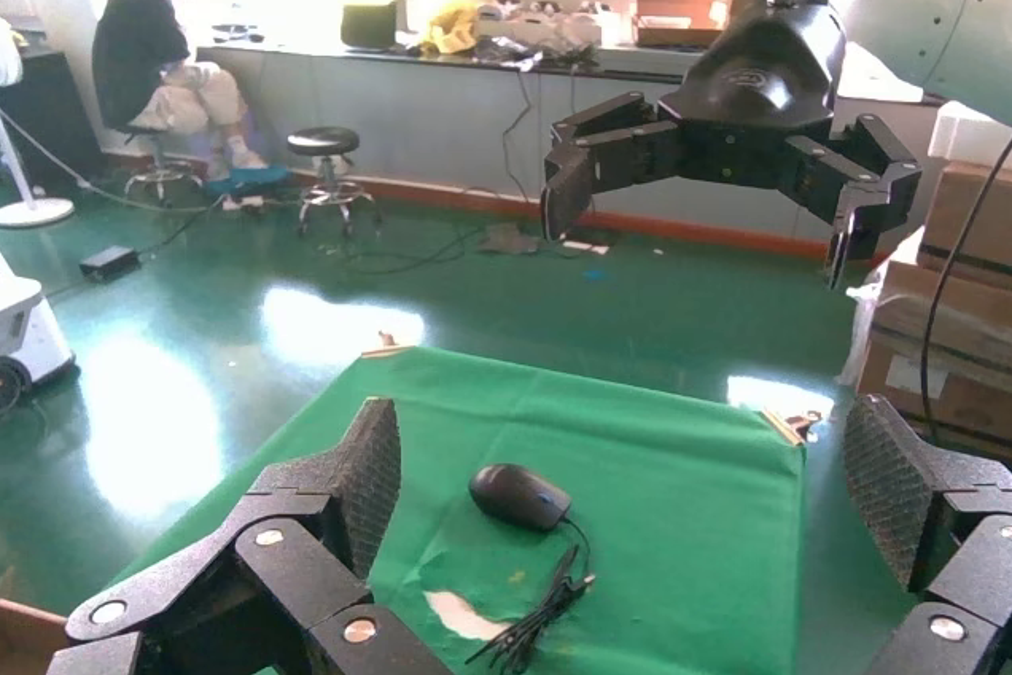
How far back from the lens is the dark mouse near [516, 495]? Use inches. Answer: 27.5 in.
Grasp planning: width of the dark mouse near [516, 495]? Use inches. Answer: 2.2 in.
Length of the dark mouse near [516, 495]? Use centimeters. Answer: 9.9 cm.
